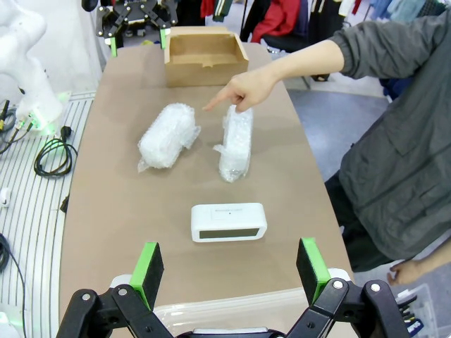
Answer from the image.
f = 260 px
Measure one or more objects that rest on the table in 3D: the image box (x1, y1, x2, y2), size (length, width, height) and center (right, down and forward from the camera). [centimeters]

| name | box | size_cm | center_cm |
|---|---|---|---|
| white digital clock | [191, 203, 267, 242] | [13.2, 5.4, 7.2] | [0.3, 10.6, 47.1] |
| bubble wrapped package | [138, 104, 201, 173] | [15.2, 8.5, 8.3] | [-12.7, -6.2, 56.6] |

